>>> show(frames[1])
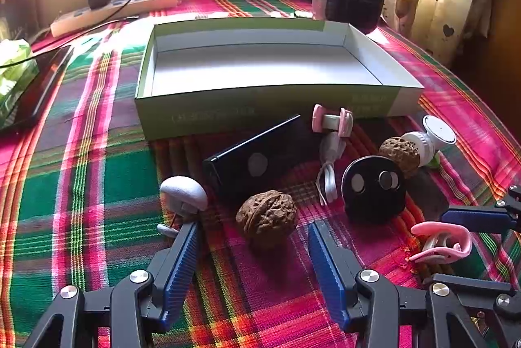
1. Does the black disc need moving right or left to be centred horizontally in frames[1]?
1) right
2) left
2
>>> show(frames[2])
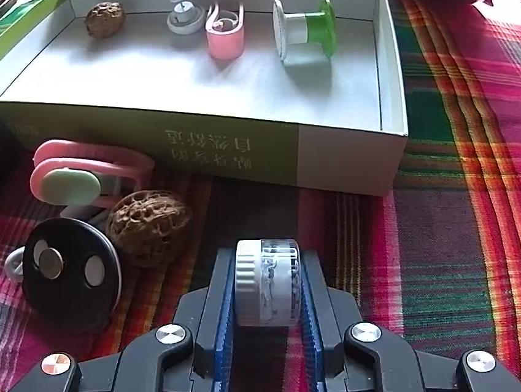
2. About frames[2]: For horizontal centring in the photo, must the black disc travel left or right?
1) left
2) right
2
